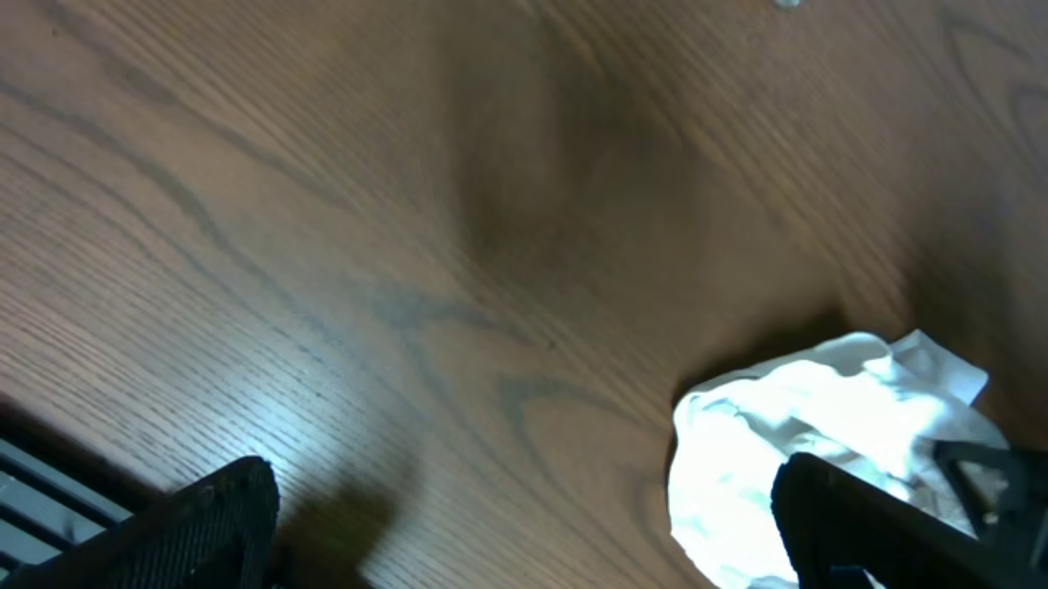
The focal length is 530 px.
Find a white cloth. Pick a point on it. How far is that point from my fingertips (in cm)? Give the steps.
Where the fingertips would meet: pixel (522, 484), depth ~ 9.5 cm
White cloth: pixel (853, 401), depth ~ 34.5 cm
Forward = object depth - fingertip depth = 34.5 - 9.5 = 25.0 cm
Right of the fingertips ~ 21.5 cm
Down from the fingertips ~ 3.6 cm
Total distance = sqrt(forward**2 + right**2 + down**2) = sqrt(25.0**2 + 21.5**2 + 3.6**2) = 33.2 cm
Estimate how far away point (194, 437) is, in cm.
31.5
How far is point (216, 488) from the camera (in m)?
0.078
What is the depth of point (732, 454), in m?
0.362
